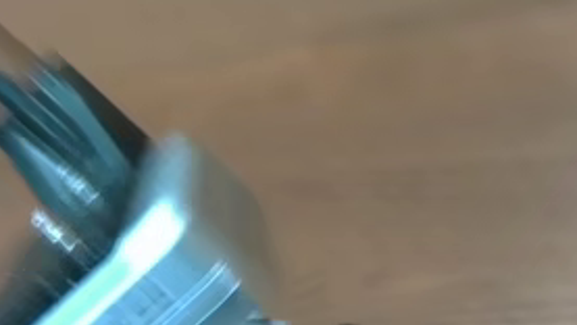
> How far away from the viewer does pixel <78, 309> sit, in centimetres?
11.5
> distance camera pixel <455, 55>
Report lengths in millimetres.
584
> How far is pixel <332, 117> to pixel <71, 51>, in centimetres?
43.2
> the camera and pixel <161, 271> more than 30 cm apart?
No
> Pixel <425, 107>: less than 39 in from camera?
Yes
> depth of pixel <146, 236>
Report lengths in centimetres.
11.1
